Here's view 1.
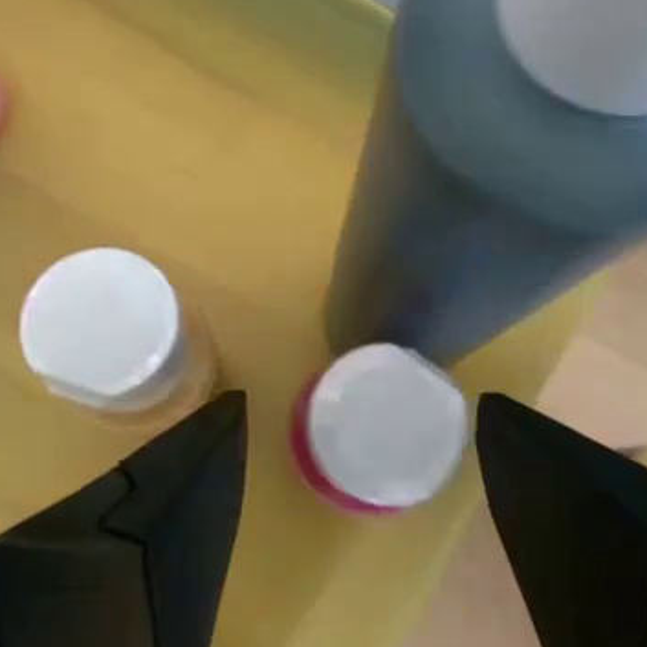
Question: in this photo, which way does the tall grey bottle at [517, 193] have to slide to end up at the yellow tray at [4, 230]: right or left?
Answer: left

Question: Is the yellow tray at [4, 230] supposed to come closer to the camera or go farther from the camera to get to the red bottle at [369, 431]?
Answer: closer

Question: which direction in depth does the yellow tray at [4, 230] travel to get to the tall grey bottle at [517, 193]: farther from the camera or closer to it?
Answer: closer

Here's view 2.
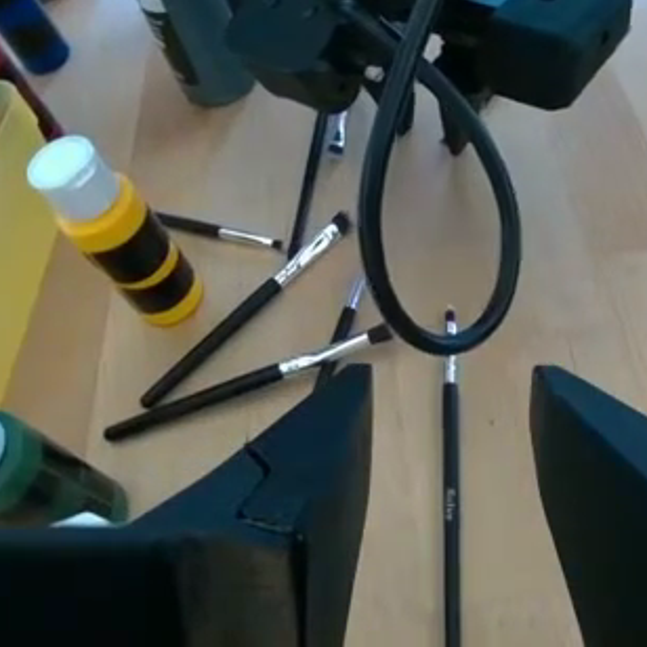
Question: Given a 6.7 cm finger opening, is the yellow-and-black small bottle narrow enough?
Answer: yes

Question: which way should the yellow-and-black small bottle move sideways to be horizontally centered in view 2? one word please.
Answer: right

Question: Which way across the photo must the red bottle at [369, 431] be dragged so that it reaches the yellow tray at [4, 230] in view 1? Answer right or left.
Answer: left

